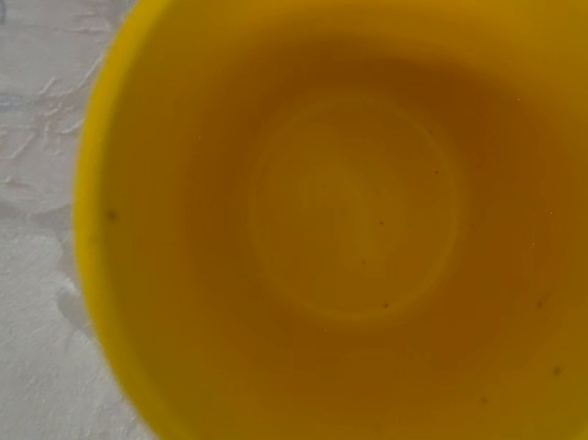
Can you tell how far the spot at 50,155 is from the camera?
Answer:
It's about 16.9 cm away.
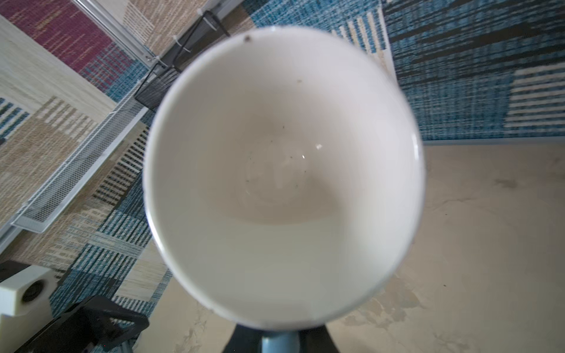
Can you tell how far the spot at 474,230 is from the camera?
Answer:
It's about 29.1 cm away.
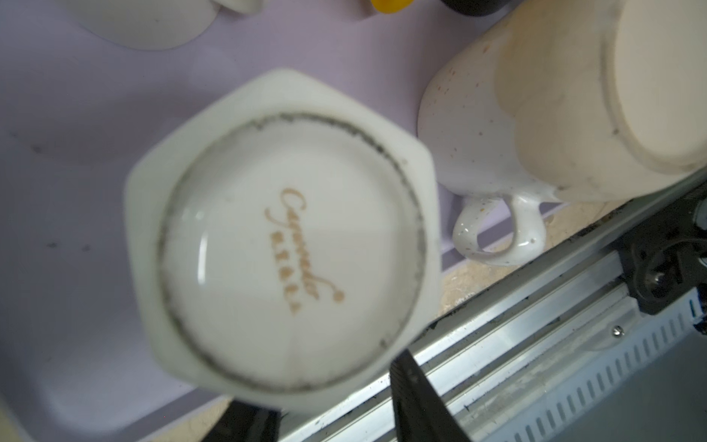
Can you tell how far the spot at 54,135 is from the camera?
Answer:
It's about 11.7 cm away.
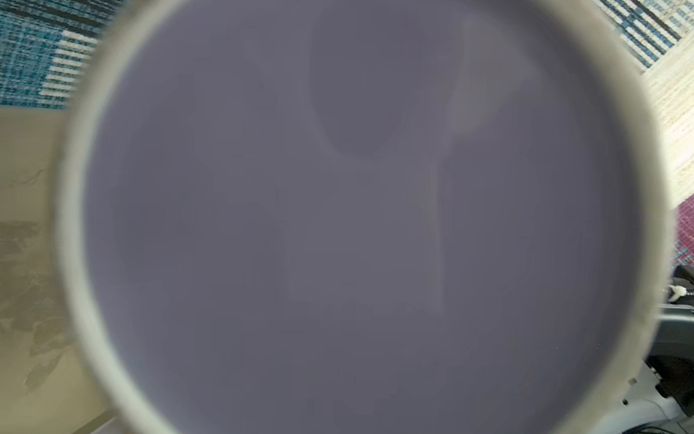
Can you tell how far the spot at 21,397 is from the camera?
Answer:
It's about 30.8 cm away.
